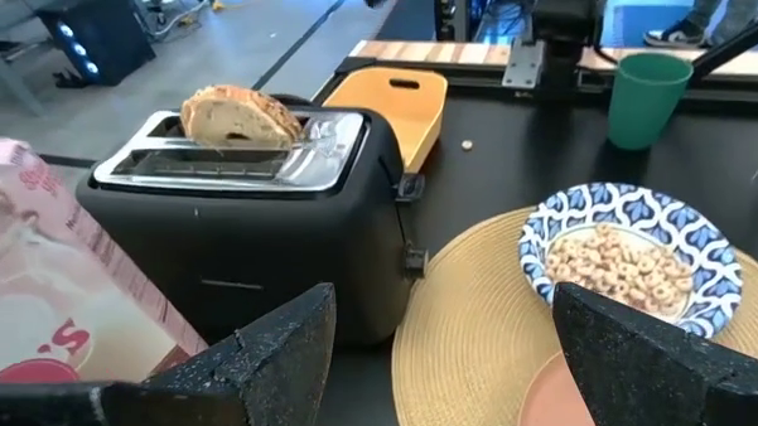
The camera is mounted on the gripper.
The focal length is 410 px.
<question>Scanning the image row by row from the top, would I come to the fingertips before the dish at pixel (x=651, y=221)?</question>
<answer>no</answer>
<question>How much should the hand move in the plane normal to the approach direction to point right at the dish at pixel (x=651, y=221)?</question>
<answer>right: 23.8 centimeters / down: 7.7 centimeters</answer>
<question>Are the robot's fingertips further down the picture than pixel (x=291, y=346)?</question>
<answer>no</answer>
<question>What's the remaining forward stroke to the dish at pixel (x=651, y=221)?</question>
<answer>roughly 29.8 centimeters</answer>
